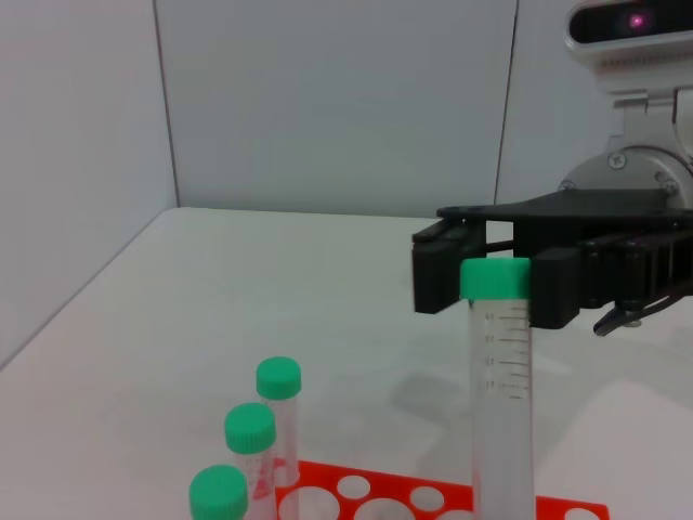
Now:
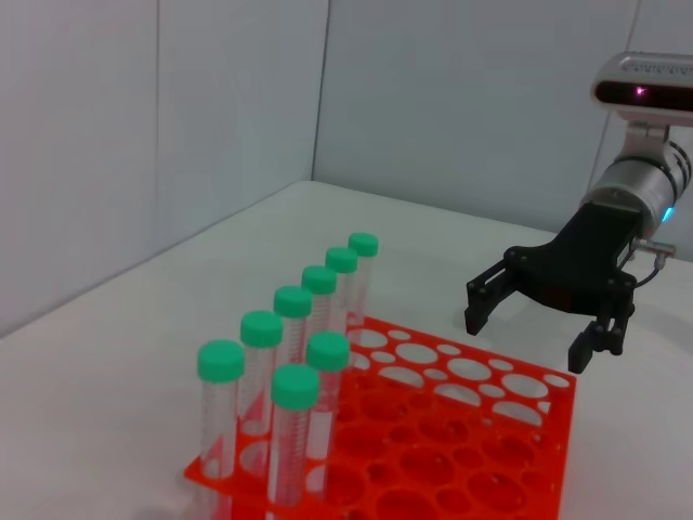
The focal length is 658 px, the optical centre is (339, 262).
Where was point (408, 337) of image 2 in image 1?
[368, 489]
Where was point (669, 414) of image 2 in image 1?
[691, 471]
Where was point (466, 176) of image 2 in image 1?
[361, 170]
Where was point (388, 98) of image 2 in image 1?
[250, 92]
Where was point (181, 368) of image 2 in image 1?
out of view
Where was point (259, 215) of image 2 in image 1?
[118, 277]
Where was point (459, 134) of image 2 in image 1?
[345, 124]
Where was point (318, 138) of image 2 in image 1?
[175, 153]
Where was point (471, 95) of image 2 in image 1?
[350, 75]
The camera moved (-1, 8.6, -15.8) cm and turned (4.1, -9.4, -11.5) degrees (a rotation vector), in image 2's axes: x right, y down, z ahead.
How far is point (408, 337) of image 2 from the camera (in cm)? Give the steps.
In image 1: (368, 489)
Lens distortion: small
Corrected for the turn = (368, 489) rotated by (-4.1, 9.4, 11.5) degrees = (426, 559)
Disparity in y = 559 - 337 = 222 px
Pixels from centre = 559 - 262 = 297 px
Depth = (focal length * move down - pixels from centre * move ahead) / disparity = (658 * 8.6 - 297 * (-15.8)) / 222 = (5658.8 - (-4692.6)) / 222 = 10351.4 / 222 = 46.6 cm
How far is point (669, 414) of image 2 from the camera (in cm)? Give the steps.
In image 1: (691, 471)
Lens distortion: small
Corrected for the turn = (691, 471) rotated by (-4.1, 9.4, 11.5) degrees = (795, 638)
Disparity in y = 638 - 414 = 224 px
Pixels from centre = 638 - 262 = 376 px
Depth = (focal length * move down - pixels from centre * move ahead) / disparity = (658 * 8.6 - 376 * (-15.8)) / 224 = (5658.8 - (-5940.8)) / 224 = 11599.6 / 224 = 51.8 cm
